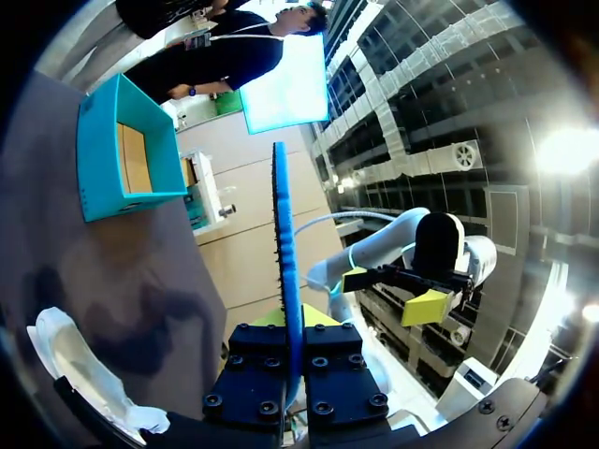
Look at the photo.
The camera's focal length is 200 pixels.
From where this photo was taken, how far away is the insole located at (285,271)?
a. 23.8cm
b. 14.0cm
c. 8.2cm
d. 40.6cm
c.
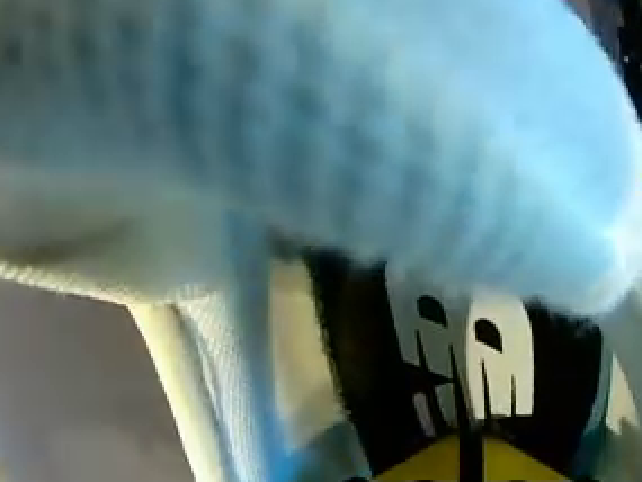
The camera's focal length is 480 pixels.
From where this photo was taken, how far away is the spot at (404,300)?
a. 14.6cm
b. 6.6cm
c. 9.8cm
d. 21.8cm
c.
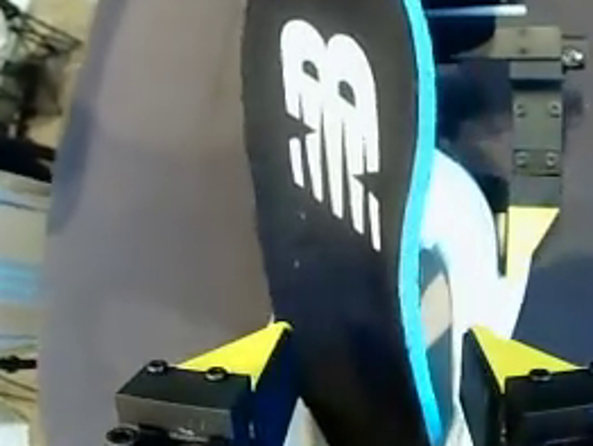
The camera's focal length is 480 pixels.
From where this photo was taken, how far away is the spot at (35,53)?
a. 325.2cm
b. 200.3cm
b.
